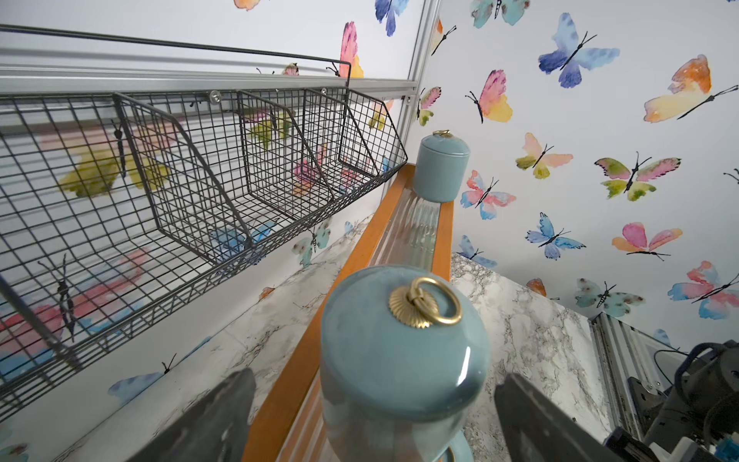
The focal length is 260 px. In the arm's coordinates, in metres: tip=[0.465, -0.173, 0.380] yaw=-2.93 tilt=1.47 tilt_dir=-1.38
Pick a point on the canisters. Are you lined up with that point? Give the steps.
Canisters: at (403, 360)
Where the gripper would land if it went straight down: (372, 386)
Offset right in the image ~ 0.012 m
Offset up in the image ~ 0.007 m
Image right, in the arm's axes = (cos(yaw), sin(yaw)) = (cos(-2.93), sin(-2.93)) = (-0.978, -0.210)
Image up, in the arm's axes = (-sin(yaw), cos(yaw)) = (0.210, -0.978)
Move = offset right * image right + offset up * image up = 0.012 * (-0.978, -0.210) + 0.007 * (0.210, -0.978) = (-0.010, -0.009) m
New position = tip + move = (0.465, -0.173) + (-0.010, -0.009) = (0.455, -0.182) m
Distance to move = sqrt((-0.010)**2 + (-0.009)**2) = 0.013 m
Lined up (within 0.02 m)? 0.013 < 0.02, so yes
